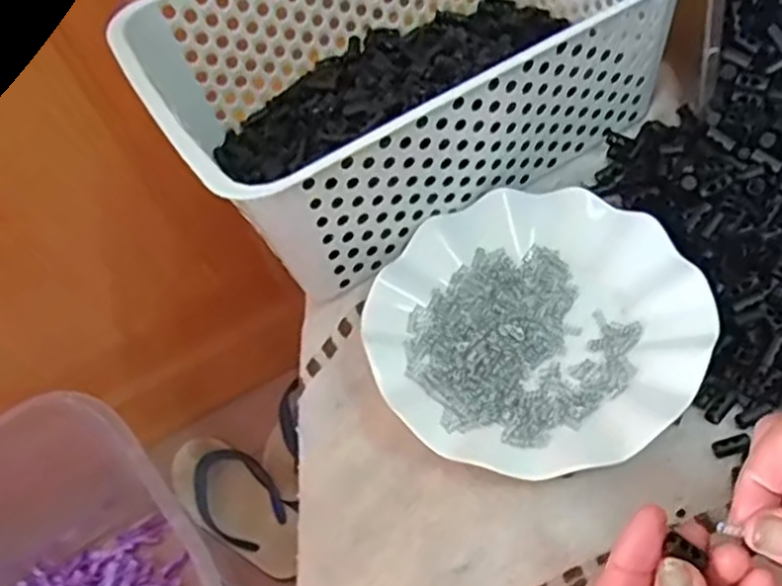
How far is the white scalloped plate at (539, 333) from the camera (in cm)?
41.2
